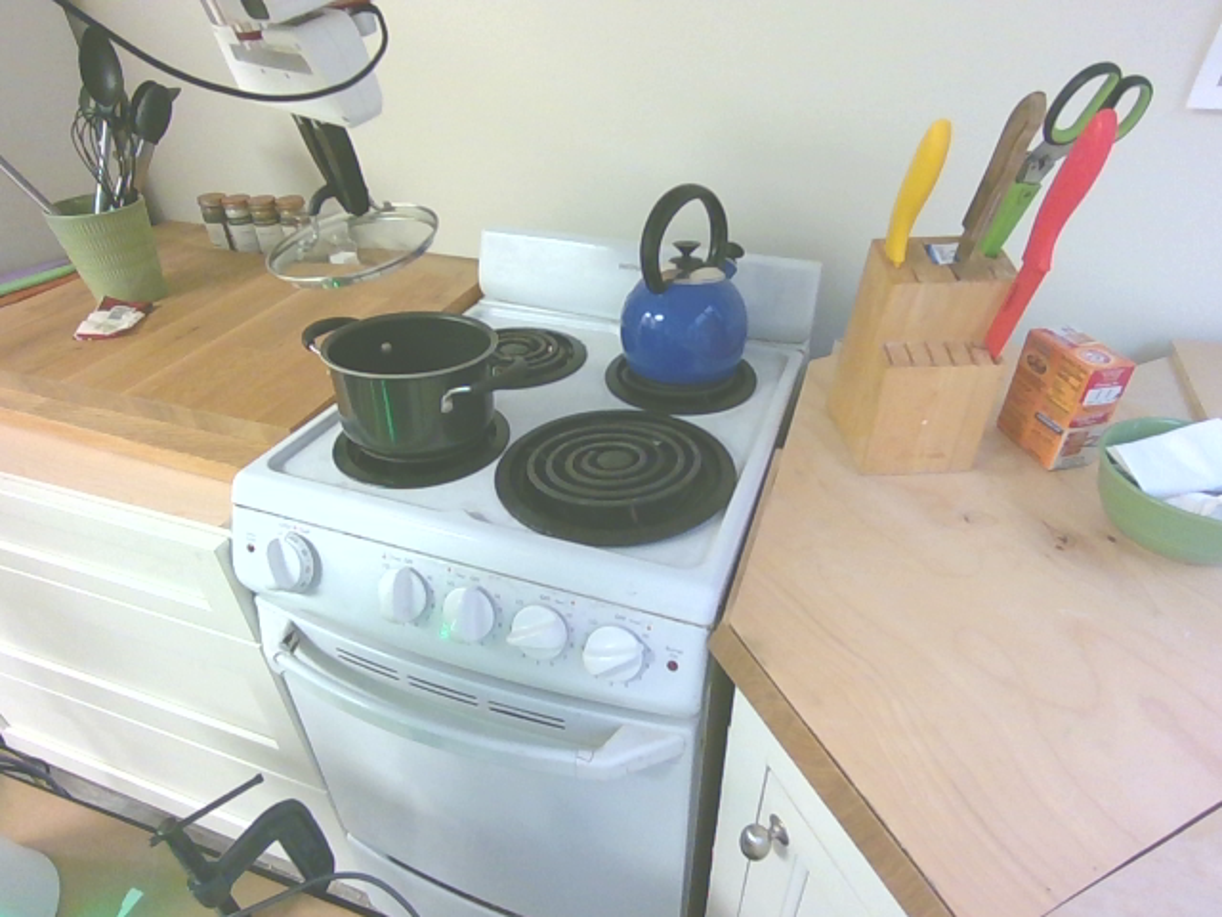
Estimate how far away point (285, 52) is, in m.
0.585
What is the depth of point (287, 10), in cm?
52.9
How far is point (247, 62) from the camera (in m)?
0.647
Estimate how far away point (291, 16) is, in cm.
53.2
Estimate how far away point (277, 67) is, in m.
0.610
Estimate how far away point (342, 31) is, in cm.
55.4
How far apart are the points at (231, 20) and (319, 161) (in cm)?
13.4
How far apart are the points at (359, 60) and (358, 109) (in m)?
0.035
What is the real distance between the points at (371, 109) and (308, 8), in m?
0.075
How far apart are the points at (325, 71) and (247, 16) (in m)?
0.069
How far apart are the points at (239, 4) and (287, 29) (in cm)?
4.1
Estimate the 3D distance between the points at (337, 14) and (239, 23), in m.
0.074
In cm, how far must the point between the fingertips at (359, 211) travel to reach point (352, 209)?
1.6
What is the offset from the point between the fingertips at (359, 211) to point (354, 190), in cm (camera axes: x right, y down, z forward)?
0.3, -1.1, -2.4
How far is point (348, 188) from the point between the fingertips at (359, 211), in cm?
3.1
